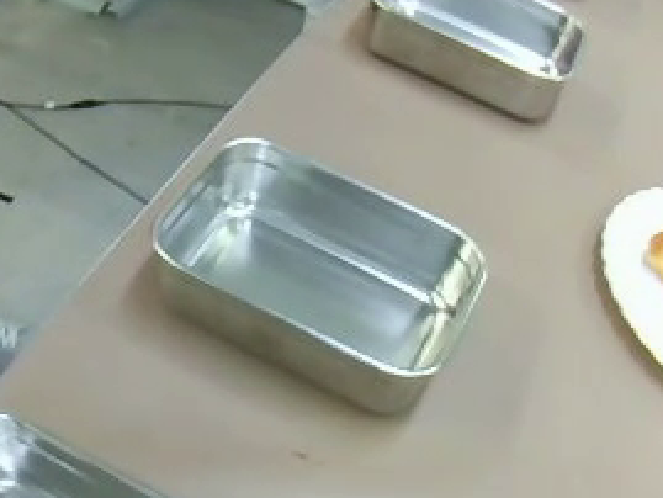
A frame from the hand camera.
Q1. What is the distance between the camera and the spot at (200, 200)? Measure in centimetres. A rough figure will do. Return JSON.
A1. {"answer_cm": 57}

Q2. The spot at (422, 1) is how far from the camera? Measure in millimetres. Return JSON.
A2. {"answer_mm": 861}

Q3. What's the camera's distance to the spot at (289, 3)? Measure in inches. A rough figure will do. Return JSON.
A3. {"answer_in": 99}

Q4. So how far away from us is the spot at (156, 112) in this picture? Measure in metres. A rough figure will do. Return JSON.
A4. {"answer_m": 2.05}

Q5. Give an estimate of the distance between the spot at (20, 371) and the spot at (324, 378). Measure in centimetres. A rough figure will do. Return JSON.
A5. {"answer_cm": 18}

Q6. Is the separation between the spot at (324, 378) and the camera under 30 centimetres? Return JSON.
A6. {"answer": false}

